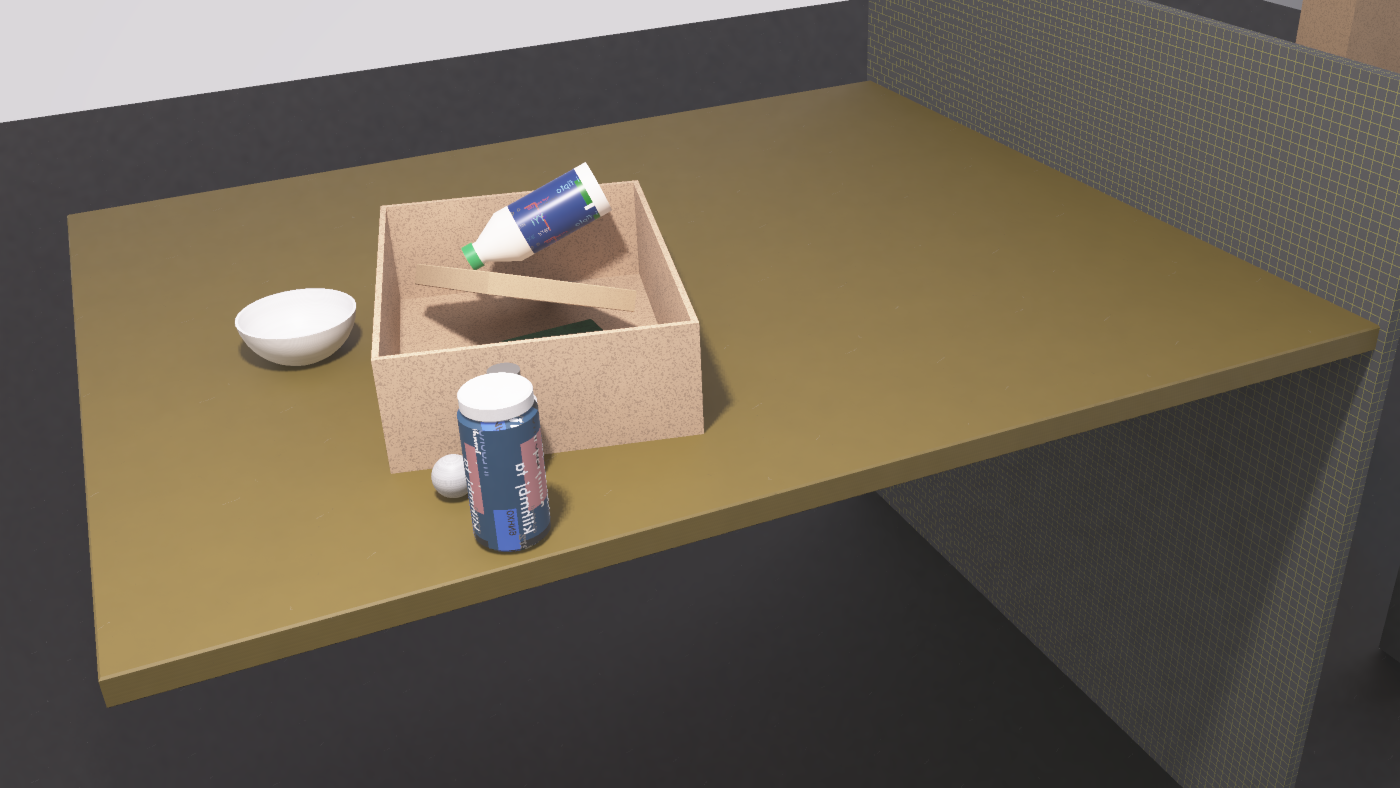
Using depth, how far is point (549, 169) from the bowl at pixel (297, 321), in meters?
0.59 m

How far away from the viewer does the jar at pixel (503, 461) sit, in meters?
1.11 m

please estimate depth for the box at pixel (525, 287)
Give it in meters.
1.37 m

